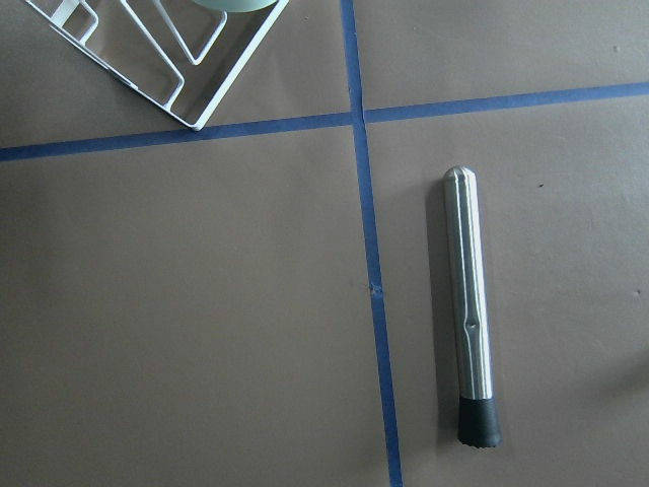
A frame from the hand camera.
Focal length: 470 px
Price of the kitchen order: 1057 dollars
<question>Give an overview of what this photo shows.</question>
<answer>A shiny metal rod-like tool with a black end lies on a brownish-grey surface marked with crossing blue lines. At the top left, part of a white wire rack is visible with a pale green object at the photo's edge.</answer>
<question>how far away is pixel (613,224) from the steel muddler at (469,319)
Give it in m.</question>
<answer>around 0.139 metres</answer>
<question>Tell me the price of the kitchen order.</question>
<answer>1057 dollars</answer>
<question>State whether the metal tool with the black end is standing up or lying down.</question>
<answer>It is lying down on the surface.</answer>
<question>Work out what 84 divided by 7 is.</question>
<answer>84 divided by 7 is 12.</answer>
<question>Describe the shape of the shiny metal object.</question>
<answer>A long, thin cylinder</answer>
